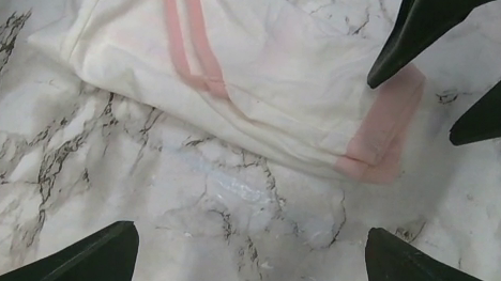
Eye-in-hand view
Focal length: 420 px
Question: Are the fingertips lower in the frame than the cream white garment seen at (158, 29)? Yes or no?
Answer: Yes

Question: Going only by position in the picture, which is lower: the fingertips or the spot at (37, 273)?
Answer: The spot at (37, 273)

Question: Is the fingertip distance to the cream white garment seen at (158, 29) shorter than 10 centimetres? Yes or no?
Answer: No

